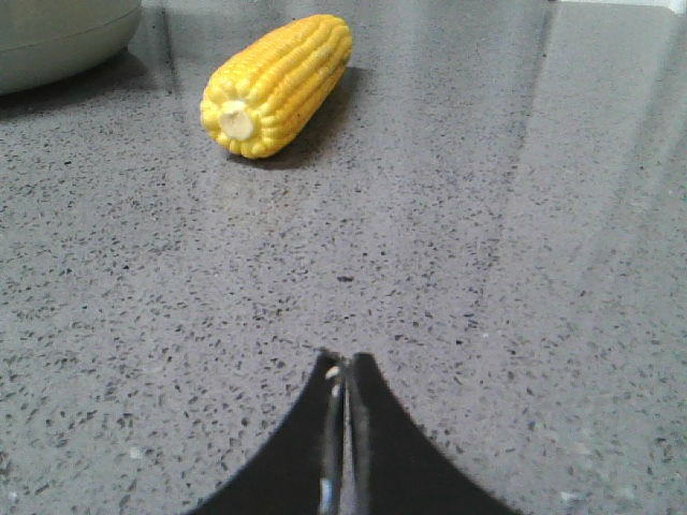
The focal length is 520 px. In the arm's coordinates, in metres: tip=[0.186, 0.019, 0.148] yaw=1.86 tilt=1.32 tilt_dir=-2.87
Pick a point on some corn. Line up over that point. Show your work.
Corn: at (261, 97)
Spot straight below the gripper: (344, 485)
Offset right in the image ≈ -0.037 m
Offset up in the image ≈ 0.166 m
Image right, in the arm's axes = (cos(yaw), sin(yaw)) = (cos(1.86), sin(1.86)) = (-0.285, 0.958)
Image up, in the arm's axes = (-sin(yaw), cos(yaw)) = (-0.958, -0.285)
Move = offset right × image right + offset up × image up = -0.037 × (-0.285, 0.958) + 0.166 × (-0.958, -0.285) = (-0.148, -0.083) m
Target = tip + move = (0.186, 0.019) + (-0.148, -0.083) = (0.038, -0.064) m
Length of the move = √((-0.148)² + (-0.083)²) = 0.170 m
Lined up before the move (within 0.02 m)? 0.170 ≥ 0.02, so no
